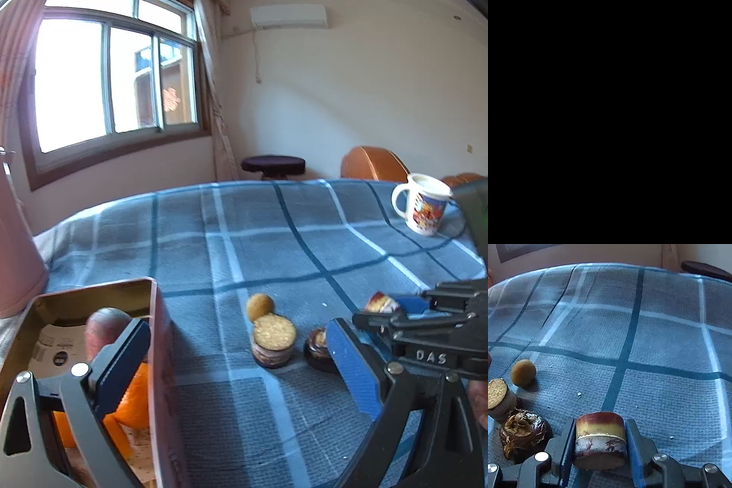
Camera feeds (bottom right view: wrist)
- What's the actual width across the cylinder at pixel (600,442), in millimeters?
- about 31 mm
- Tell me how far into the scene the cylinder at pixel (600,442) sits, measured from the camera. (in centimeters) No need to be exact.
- about 9 cm
